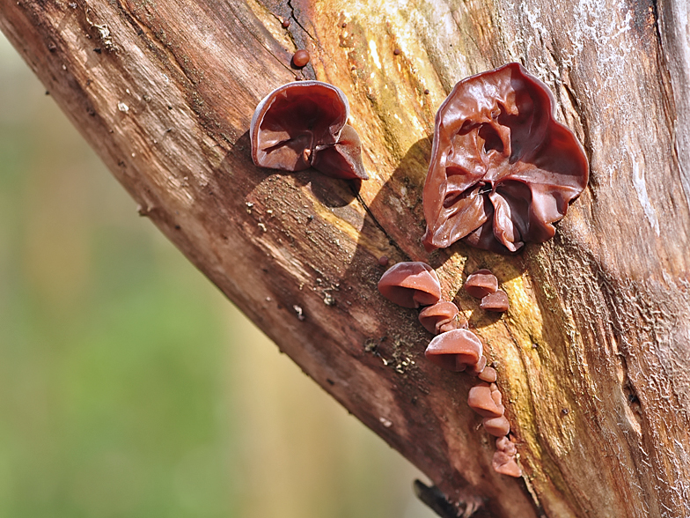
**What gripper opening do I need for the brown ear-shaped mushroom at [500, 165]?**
Approximately 4.4 cm

